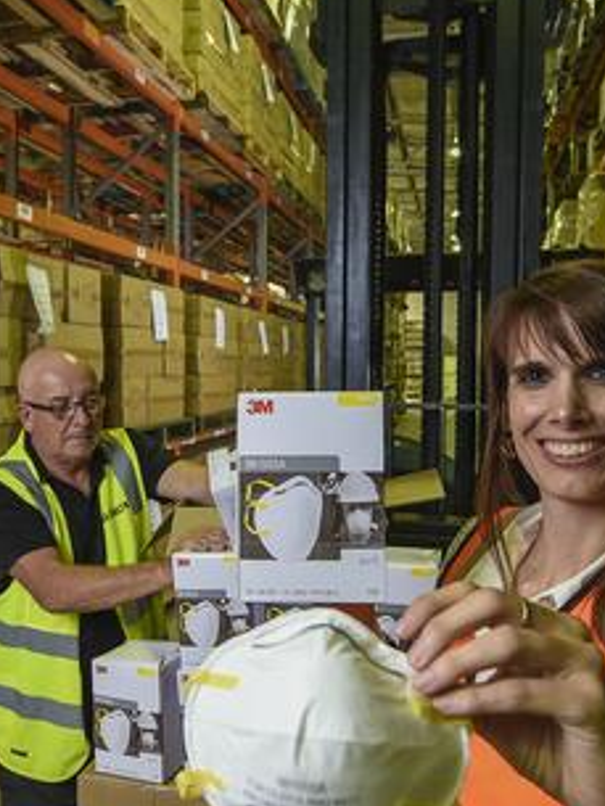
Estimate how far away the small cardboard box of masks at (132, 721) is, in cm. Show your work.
Endpoints: (138, 640), (138, 781)
True size ≈ 37.7 cm
Apparent size = 781 − 640 = 141 px
Focal length ≈ 850 px
Depth = focal length × true size / apparent size = 850 × 37.7 / 141 = 227.3 cm
